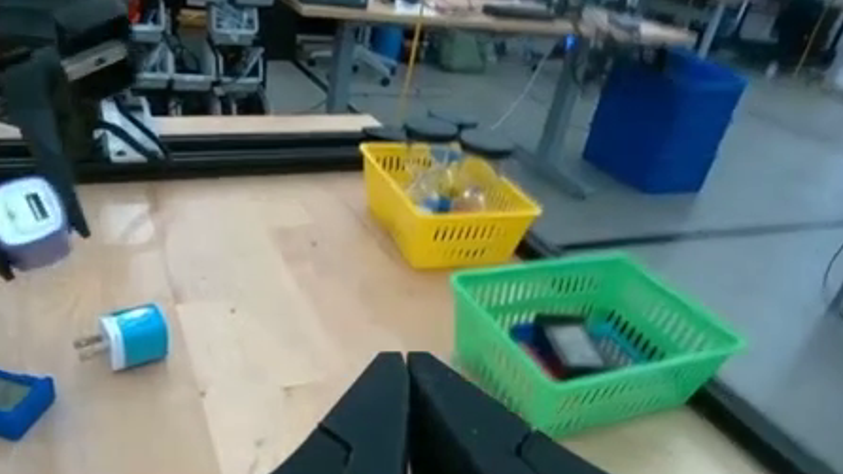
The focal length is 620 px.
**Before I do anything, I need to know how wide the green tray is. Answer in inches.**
Approximately 6.4 inches.

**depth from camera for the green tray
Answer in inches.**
Approximately 17.6 inches.

